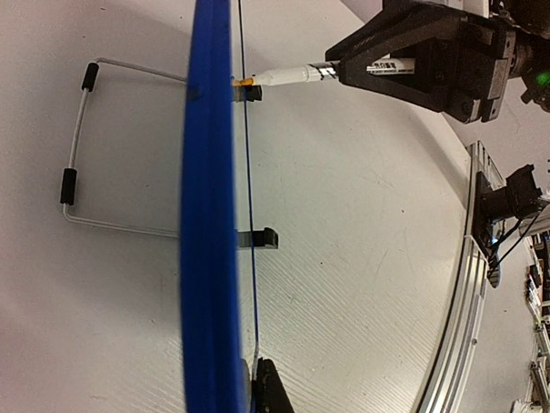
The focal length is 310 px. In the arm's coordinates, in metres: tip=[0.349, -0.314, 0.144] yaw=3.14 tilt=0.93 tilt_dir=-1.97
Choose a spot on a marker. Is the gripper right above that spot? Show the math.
Marker: at (387, 65)
Going straight down, the gripper lands at: (166, 346)
Offset right in the image ≈ 0.074 m
Offset up in the image ≈ 0.150 m
Image right, in the arm's axes = (cos(yaw), sin(yaw)) = (cos(3.14), sin(3.14)) = (-1.000, 0.002)
Image up, in the arm's axes = (-sin(yaw), cos(yaw)) = (-0.002, -1.000)
Move = offset right · image right + offset up · image up = 0.074 · (-1.000, 0.002) + 0.150 · (-0.002, -1.000) = (-0.074, -0.150) m
Goal = tip + move = (0.349, -0.314) + (-0.074, -0.150) = (0.275, -0.464) m
Length of the move = √((-0.074)² + (-0.150)²) = 0.167 m
Lined up (within 0.02 m)? 0.167 ≥ 0.02, so no
